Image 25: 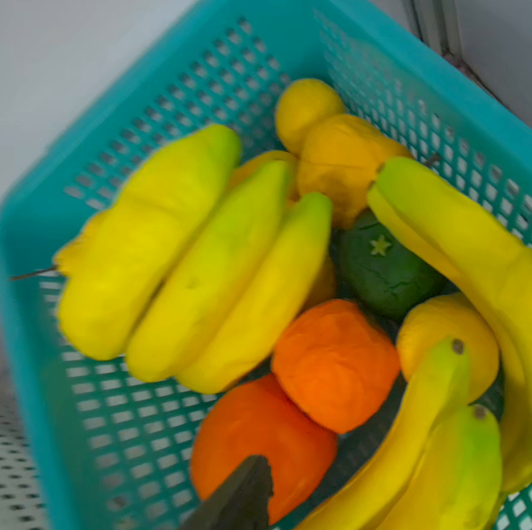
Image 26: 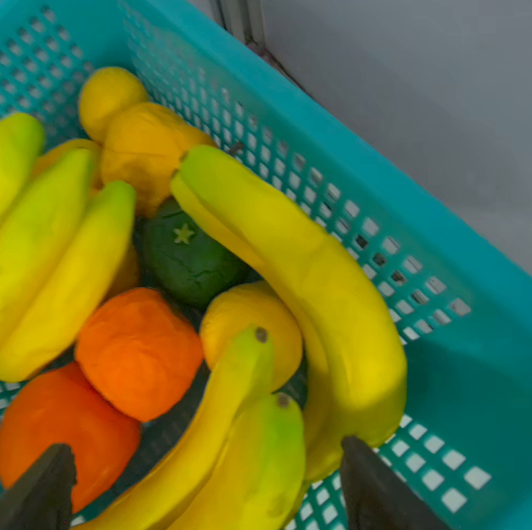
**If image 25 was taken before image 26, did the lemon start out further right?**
Yes.

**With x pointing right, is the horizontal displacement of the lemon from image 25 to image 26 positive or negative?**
Negative.

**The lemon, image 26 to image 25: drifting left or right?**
Right.

